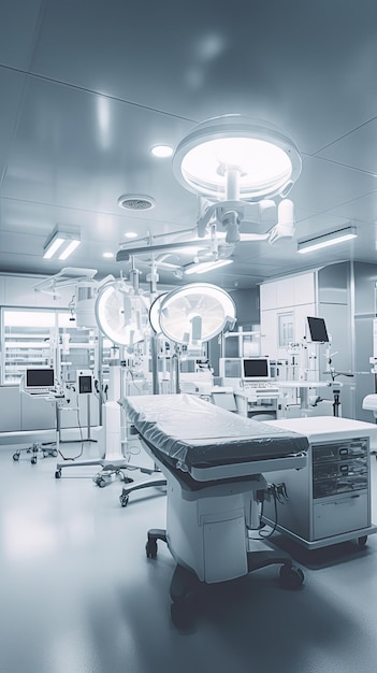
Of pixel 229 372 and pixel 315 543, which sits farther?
pixel 229 372

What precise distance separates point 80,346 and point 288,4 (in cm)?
495

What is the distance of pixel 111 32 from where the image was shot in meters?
1.84

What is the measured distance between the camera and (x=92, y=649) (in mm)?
1936

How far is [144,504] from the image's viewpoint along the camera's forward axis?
12.6 ft

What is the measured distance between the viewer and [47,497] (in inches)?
161

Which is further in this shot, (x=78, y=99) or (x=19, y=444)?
(x=19, y=444)

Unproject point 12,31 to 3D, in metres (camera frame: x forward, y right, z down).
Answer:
(1.83, -0.73, -1.26)

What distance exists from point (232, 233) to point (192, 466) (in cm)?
100

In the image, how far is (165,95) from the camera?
7.49ft

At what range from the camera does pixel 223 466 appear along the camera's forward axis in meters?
1.89

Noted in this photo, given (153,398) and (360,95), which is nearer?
(360,95)

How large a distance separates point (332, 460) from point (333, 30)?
7.60 ft

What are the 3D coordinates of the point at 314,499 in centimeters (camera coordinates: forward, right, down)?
(270, 77, 99)

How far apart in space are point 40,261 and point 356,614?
18.5 feet

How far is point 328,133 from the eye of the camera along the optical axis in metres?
2.71

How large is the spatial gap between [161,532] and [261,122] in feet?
8.01

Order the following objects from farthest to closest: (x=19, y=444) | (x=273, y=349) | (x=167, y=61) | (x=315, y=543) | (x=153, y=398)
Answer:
(x=273, y=349), (x=19, y=444), (x=153, y=398), (x=315, y=543), (x=167, y=61)

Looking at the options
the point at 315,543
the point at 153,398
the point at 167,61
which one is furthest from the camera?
the point at 153,398

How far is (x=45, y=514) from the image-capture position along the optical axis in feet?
11.9

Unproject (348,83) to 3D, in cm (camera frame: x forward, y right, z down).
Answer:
(221, 80, -127)

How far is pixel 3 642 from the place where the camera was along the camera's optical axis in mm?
1983

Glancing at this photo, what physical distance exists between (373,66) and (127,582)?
2.98 meters
